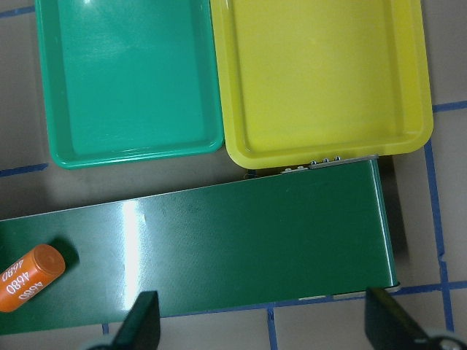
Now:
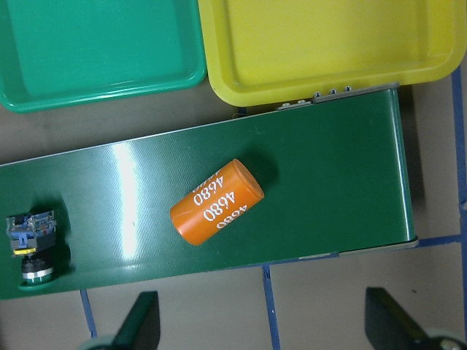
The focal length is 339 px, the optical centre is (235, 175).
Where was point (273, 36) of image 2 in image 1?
[278, 114]
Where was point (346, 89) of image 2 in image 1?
[336, 158]
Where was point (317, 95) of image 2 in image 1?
[312, 162]
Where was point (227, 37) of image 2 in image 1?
[241, 114]
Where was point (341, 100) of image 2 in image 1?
[332, 167]
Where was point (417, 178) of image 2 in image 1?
[400, 232]
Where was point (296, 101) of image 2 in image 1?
[296, 167]
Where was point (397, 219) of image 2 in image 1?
[381, 267]
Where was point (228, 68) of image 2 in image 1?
[241, 139]
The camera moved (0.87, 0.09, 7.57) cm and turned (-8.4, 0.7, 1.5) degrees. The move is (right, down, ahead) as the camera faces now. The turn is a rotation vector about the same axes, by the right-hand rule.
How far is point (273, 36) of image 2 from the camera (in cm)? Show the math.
In image 1: (278, 114)
Lens distortion: small
Corrected for the turn = (278, 114) rotated by (8.4, -0.7, -1.5) degrees = (273, 60)
Parallax in y = 60 - 36 = 24 px
Pixels from centre = 60 - 175 = -115 px
Depth = (focal length · move down - pixels from centre · move ahead) / parallax = (339 · 0.09 - (-115) · 7.57) / 24 = (30.51 - (-870.55)) / 24 = 901.06 / 24 = 37.5 cm
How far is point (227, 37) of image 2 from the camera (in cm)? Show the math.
In image 1: (241, 114)
Lens distortion: small
Corrected for the turn = (241, 114) rotated by (8.4, -0.7, -1.5) degrees = (235, 61)
Parallax in y = 61 - 37 = 24 px
Pixels from centre = 61 - 175 = -114 px
Depth = (focal length · move down - pixels from centre · move ahead) / parallax = (339 · 0.09 - (-114) · 7.57) / 24 = (30.51 - (-862.98)) / 24 = 893.49 / 24 = 37.2 cm
